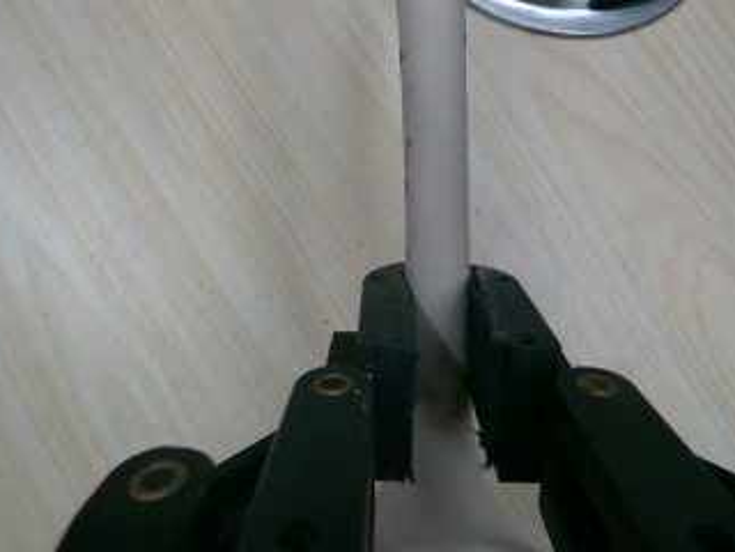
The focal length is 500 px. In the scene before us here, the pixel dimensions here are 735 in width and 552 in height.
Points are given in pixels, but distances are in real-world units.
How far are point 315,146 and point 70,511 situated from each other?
137mm

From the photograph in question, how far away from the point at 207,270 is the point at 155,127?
5.2cm

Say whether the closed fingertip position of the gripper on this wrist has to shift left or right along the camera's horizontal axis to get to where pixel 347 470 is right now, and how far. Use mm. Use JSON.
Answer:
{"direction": "left", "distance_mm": 16}

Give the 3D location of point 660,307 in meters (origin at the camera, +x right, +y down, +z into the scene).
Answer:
(0.106, 0.011, 0.175)

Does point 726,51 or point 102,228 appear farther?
point 726,51

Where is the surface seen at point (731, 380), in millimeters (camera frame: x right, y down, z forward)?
(131, 38, 173)

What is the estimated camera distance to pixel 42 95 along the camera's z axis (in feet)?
0.56

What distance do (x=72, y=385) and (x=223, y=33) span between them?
128 millimetres

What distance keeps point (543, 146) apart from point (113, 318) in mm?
159

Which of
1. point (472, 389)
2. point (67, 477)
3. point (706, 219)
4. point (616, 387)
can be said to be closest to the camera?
point (616, 387)

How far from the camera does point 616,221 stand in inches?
7.01

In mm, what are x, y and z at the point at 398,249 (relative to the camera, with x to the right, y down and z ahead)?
(11, -9, 171)

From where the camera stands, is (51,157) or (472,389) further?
(51,157)

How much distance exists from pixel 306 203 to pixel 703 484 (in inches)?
5.56

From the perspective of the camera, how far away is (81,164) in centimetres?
16.8

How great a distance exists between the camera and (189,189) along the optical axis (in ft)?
0.56

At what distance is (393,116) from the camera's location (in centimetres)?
17.8

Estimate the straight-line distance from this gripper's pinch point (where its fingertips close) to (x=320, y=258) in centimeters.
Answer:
6.6

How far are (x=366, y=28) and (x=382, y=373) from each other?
0.15 metres

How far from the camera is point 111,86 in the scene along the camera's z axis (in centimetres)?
17.3

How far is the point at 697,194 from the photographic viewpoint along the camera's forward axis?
0.18 metres

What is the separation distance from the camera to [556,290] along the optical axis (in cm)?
17.3

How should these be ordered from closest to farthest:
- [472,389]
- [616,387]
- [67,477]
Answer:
[616,387] < [472,389] < [67,477]

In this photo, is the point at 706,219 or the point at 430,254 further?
the point at 706,219

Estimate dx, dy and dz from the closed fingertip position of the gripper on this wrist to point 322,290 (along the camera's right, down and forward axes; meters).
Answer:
(-0.029, -0.001, 0.056)

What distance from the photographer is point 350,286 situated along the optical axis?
0.17m

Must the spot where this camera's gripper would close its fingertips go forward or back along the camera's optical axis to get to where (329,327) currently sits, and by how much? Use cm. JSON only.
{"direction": "forward", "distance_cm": 5.4}
